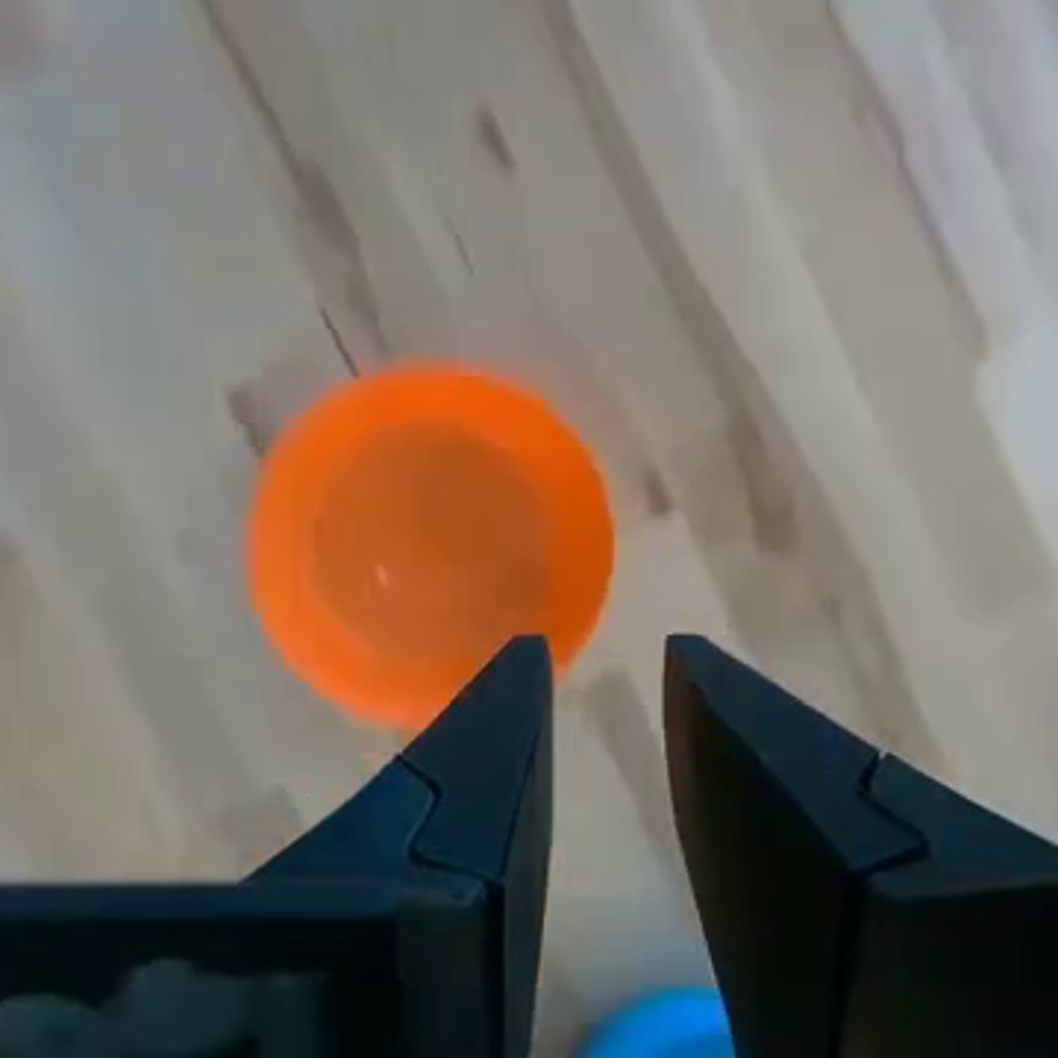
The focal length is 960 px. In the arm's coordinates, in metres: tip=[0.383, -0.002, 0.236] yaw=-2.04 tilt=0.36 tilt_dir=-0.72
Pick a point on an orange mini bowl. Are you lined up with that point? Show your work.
Orange mini bowl: pixel (430, 553)
Where the gripper would land: (508, 569)
Error right in the image: about -0.028 m
Error up in the image: about 0.006 m
Image right, in the arm's axes = (cos(yaw), sin(yaw)) = (cos(-2.04), sin(-2.04)) = (-0.452, -0.892)
Image up, in the arm's axes = (-sin(yaw), cos(yaw)) = (0.892, -0.452)
Move = error right * image right + error up * image up = -0.028 * (-0.452, -0.892) + 0.006 * (0.892, -0.452) = (0.018, 0.022) m
New position = tip + move = (0.383, -0.002) + (0.018, 0.022) = (0.401, 0.020) m
Distance to move = sqrt(0.018^2 + 0.022^2) = 0.028 m
Lined up (within 0.02 m)? 0.028 >= 0.02, so no
